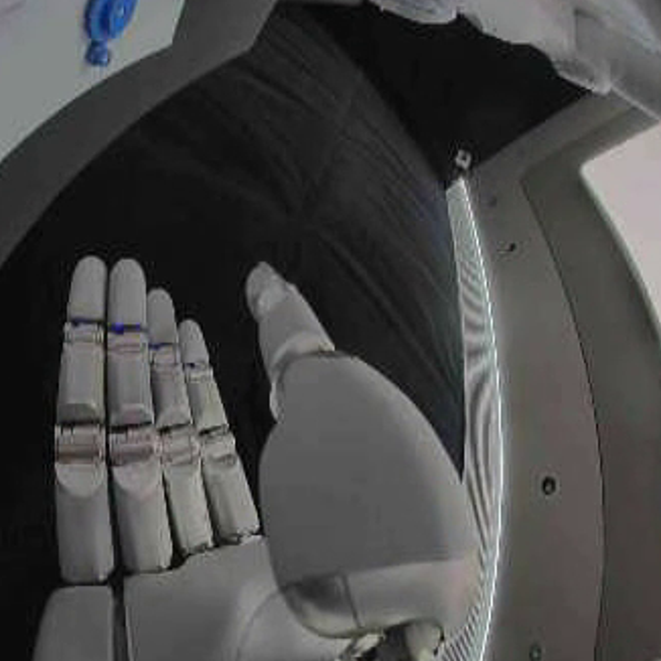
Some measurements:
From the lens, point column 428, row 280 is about 1.85 m away.
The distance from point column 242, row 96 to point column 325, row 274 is 0.77 m.
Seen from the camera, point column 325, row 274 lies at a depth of 1.09 m.
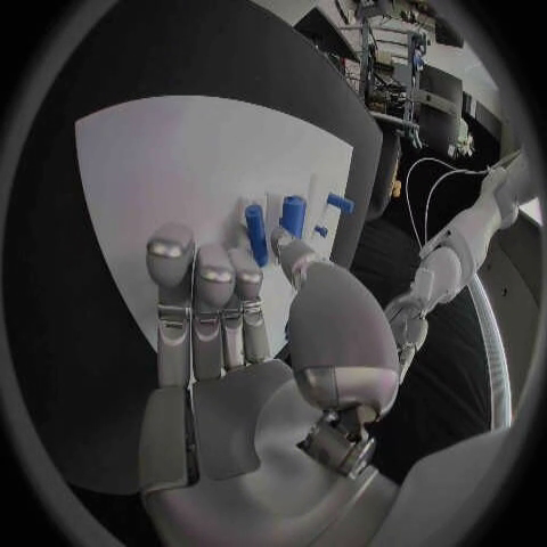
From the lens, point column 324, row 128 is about 0.16 m away.
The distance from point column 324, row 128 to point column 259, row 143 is 0.12 m.
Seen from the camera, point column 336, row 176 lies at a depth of 0.23 m.
